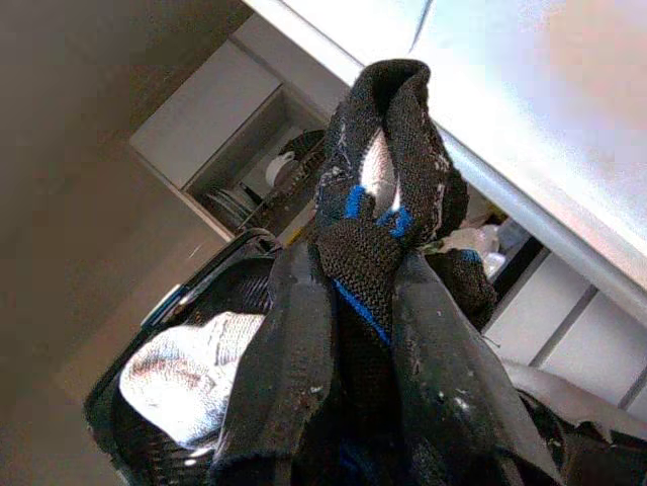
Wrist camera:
I want the one farther from the camera, the surface at (x=532, y=191) or the surface at (x=364, y=386). the surface at (x=532, y=191)
From this vantage point, how far off is the surface at (x=389, y=137)? A rough figure will do. Say it as you would aloud. one hundred one millimetres
What's the camera's distance to the surface at (x=235, y=354)? A rough figure will do. Say it as you would aloud. ninety-six millimetres
